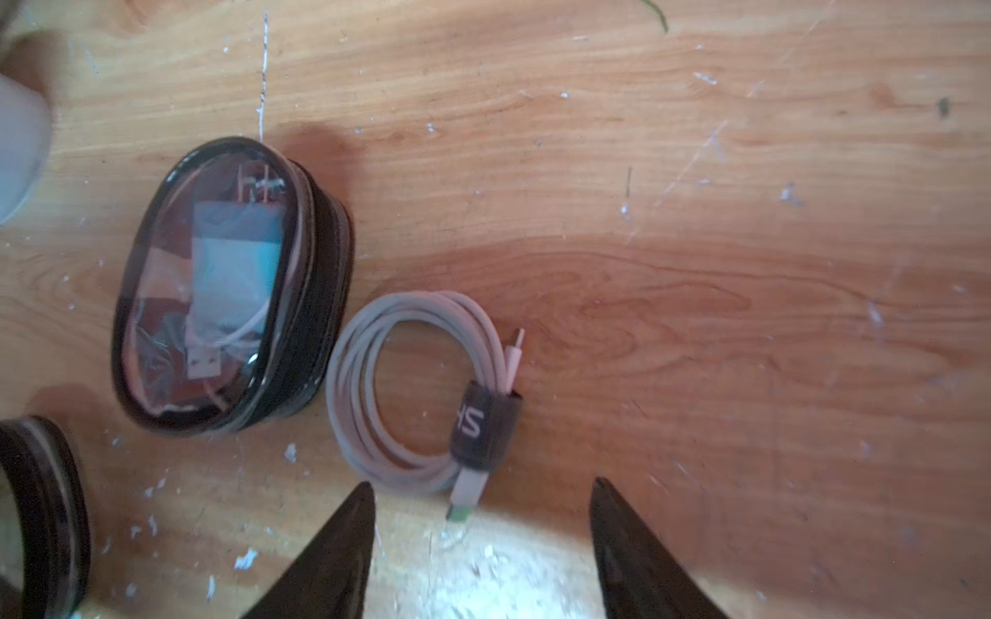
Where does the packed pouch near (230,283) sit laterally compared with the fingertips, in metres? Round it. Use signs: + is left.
+0.10

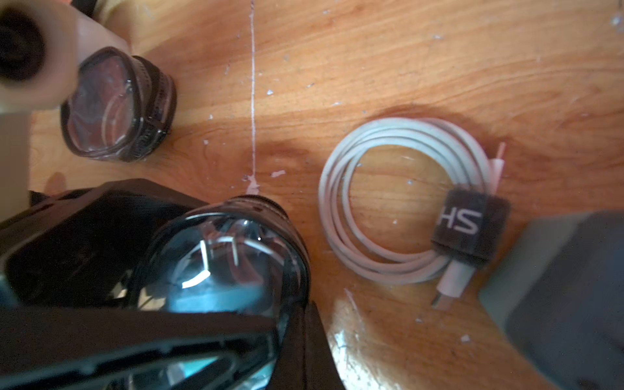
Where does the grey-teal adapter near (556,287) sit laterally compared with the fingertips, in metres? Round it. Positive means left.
-0.06

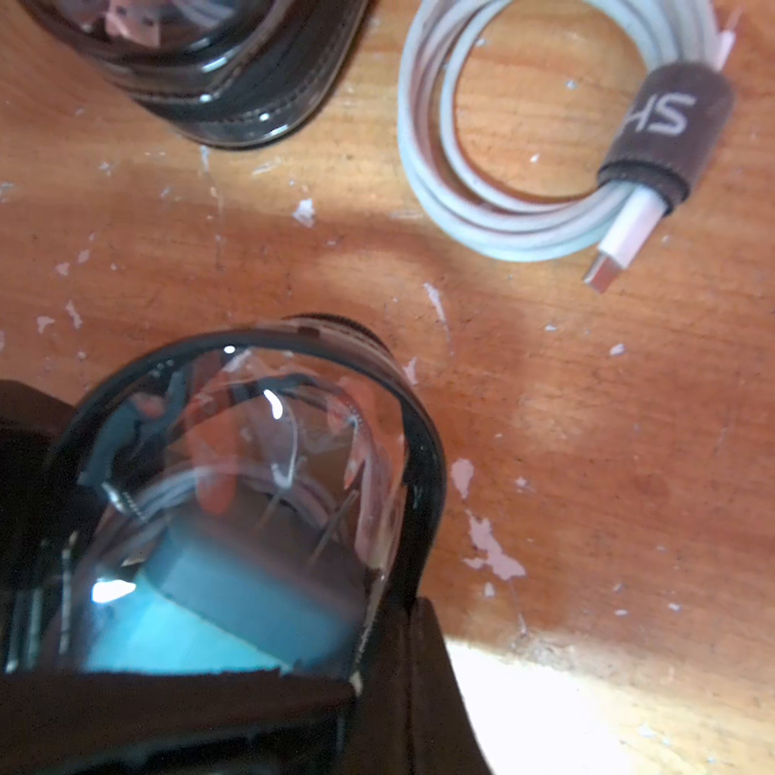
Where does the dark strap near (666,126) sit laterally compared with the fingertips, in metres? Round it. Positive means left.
-0.05

